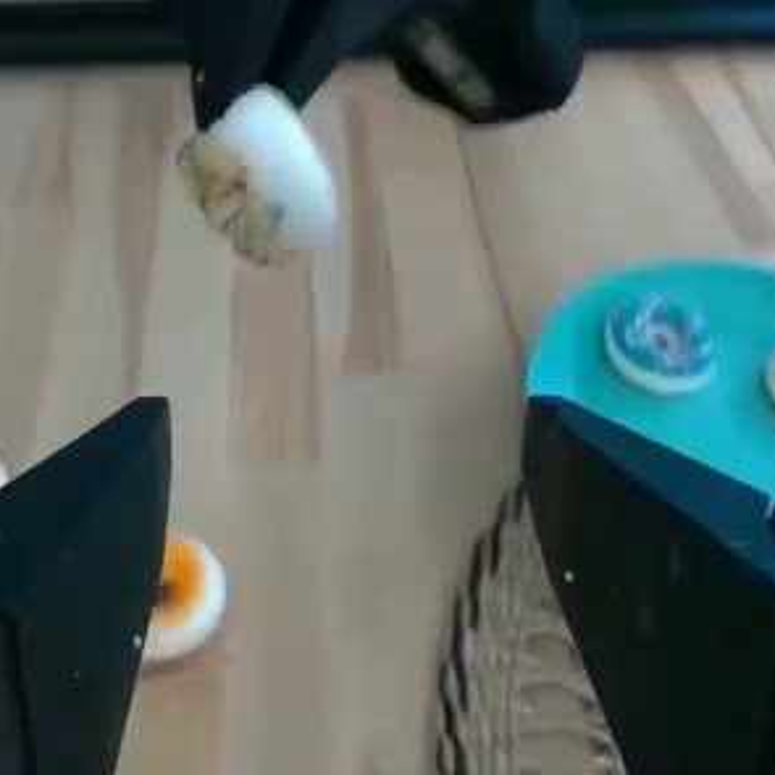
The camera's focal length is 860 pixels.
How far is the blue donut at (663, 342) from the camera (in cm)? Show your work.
True size ≈ 4.7 cm
Edges: (605, 344), (713, 344)
Apparent size = 713 - 605 = 108 px
Distance from the camera = focal length * true size / apparent size = 860 * 4.7 / 108 = 37.4 cm
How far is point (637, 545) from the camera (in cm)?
8.3
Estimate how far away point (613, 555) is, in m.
0.087
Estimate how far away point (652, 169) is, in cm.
51.9
